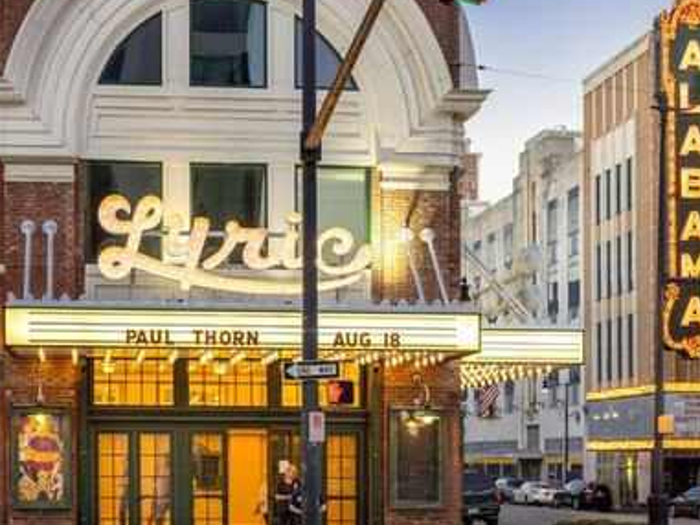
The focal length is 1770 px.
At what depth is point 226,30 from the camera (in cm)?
3339

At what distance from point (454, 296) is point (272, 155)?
4.40m

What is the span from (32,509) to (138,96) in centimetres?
782

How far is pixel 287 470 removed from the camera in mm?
31283

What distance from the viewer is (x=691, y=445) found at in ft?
243

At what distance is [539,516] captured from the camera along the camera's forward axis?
66.3m

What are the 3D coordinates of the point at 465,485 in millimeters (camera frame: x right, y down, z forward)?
(3427, 6614, 52643)

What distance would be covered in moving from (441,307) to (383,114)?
14.4ft

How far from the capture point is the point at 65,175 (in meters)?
32.2

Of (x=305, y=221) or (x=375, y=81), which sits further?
(x=375, y=81)

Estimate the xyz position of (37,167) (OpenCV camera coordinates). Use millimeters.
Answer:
(-5709, -1728, 32133)

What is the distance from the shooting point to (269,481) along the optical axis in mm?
33407

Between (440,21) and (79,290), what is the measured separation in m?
8.54

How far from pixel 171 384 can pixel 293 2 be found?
7.59 meters

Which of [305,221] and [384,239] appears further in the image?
[384,239]

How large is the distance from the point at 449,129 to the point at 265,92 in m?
3.55

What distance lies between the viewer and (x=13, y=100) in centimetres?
3206

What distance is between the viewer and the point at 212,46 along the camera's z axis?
3330 cm

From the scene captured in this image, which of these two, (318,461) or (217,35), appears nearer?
(318,461)

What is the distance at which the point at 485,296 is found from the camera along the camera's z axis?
147 feet

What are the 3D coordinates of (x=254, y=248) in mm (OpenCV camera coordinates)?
(-1721, -248, 31809)
